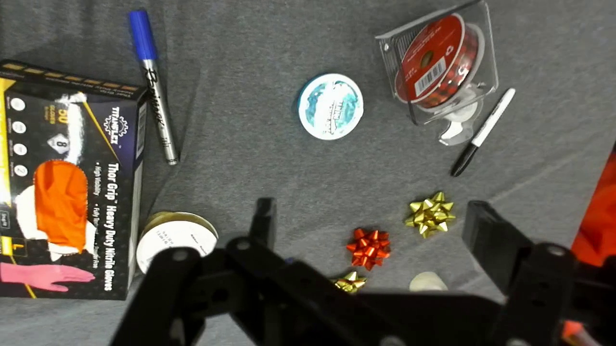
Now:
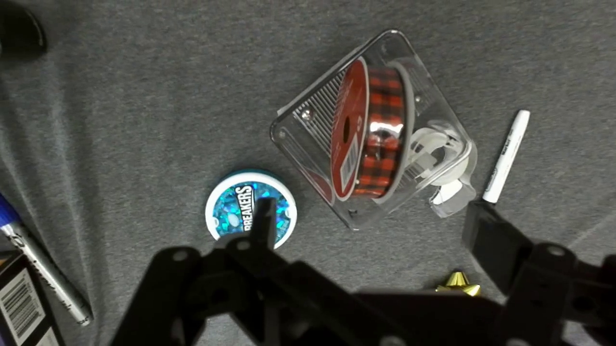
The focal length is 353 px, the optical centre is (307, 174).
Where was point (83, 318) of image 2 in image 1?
[172, 157]
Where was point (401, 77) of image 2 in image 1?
[476, 31]
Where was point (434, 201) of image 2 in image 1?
[442, 136]
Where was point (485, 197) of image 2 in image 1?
[473, 141]
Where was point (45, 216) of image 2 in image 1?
[177, 64]
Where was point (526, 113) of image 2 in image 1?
[513, 91]
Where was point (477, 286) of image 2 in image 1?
[452, 203]
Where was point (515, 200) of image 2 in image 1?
[487, 150]
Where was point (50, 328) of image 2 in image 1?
[142, 161]
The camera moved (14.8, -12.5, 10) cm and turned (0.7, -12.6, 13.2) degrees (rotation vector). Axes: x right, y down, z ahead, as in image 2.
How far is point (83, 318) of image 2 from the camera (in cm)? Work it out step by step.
Same point in image 1: (172, 157)
Lens distortion: small
With the camera's turn undone = (172, 157) rotated by (-0.7, 12.6, -13.2) degrees = (255, 183)
Shift in x = 255 - 83 = 172 px
Pixels from centre = 255 - 307 = -52 px
Depth = (focal length * move right - pixels from centre * move ahead) / shift = (353 * 14.8 - (-52) * 10) / 172 = (5224.4 - (-520)) / 172 = 5744.4 / 172 = 33.4 cm
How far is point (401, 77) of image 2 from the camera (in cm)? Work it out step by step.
Same point in image 1: (476, 31)
Lens distortion: small
With the camera's turn undone = (476, 31) rotated by (-0.7, 12.6, -13.2) degrees = (538, -31)
Shift in x = 538 - 401 = 137 px
Pixels from centre = 538 - 307 = 231 px
Depth = (focal length * move right - pixels from centre * move ahead) / shift = (353 * 14.8 - 231 * 10) / 137 = (5224.4 - 2310) / 137 = 2914.4 / 137 = 21.3 cm
